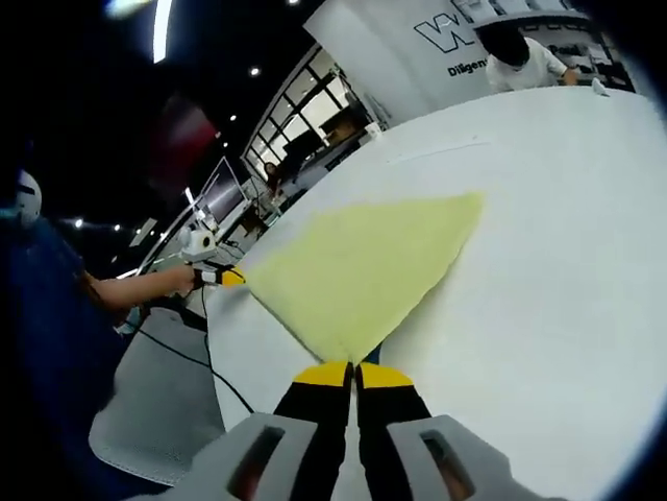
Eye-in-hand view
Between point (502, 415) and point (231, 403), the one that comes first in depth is point (502, 415).
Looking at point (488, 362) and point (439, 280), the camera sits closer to point (488, 362).
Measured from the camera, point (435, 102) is 185.1 cm away.
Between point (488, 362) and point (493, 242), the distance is 10.6 cm.
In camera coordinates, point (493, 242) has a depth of 15.9 cm.
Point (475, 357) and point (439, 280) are 7.6 cm apart.
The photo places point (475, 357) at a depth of 10.8 cm.
